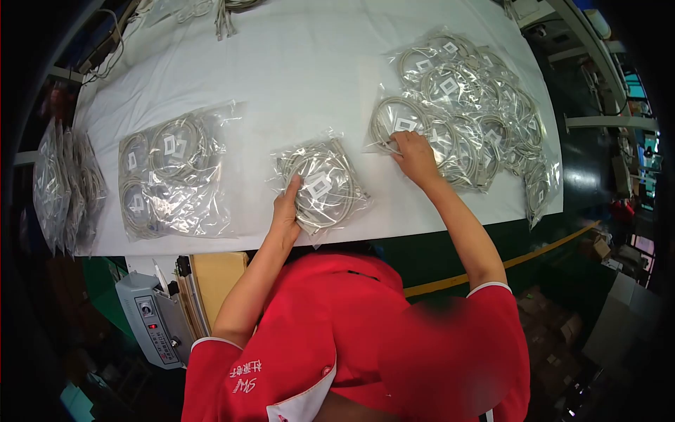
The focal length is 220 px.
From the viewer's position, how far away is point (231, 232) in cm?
38.3

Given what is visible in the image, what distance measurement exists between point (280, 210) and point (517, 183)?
69.4cm

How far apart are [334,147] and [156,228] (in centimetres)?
45.2

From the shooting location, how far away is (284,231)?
14.43 inches

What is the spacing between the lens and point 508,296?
0.214m

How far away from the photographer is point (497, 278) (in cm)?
26.9

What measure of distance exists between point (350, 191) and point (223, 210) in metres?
0.249

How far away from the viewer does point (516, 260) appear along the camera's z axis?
1092mm

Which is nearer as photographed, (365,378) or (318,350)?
(365,378)

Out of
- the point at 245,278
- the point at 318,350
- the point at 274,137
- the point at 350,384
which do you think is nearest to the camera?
the point at 350,384

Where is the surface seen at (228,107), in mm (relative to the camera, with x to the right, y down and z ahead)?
(-234, -237, 363)

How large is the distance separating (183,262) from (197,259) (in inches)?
1.76

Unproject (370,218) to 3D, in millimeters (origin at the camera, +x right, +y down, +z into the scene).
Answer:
(67, -6, 480)

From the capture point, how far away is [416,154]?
0.366 metres

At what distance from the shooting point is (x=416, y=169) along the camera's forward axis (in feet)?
1.218

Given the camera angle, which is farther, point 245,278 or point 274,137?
point 274,137

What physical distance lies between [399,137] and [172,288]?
61.5cm

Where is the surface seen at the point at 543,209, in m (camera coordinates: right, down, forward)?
(0.743, -0.042, 0.522)

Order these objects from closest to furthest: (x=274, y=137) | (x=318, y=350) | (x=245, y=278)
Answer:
(x=318, y=350), (x=245, y=278), (x=274, y=137)

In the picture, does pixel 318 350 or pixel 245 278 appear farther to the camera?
pixel 245 278

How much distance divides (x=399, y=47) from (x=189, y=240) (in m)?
0.688

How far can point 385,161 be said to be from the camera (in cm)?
44.8

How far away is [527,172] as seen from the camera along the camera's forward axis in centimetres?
47.0
